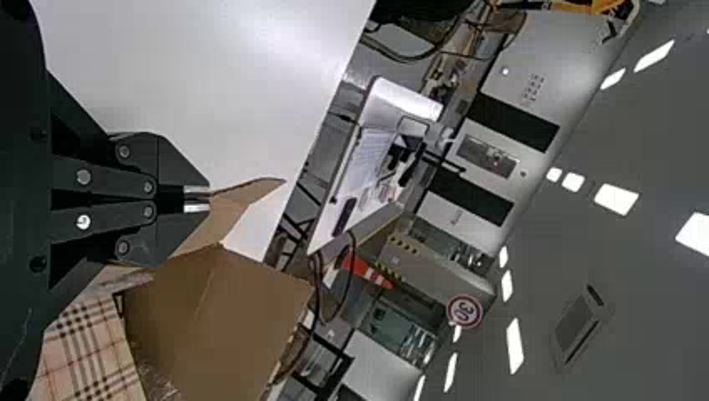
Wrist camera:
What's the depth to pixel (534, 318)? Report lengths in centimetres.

Close to 500.0 centimetres.

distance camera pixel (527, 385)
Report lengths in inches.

161.5 inches from the camera.

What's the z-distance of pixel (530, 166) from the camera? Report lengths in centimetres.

974.2 centimetres or so.

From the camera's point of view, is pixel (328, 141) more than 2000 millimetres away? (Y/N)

Y

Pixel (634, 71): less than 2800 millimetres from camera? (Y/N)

N

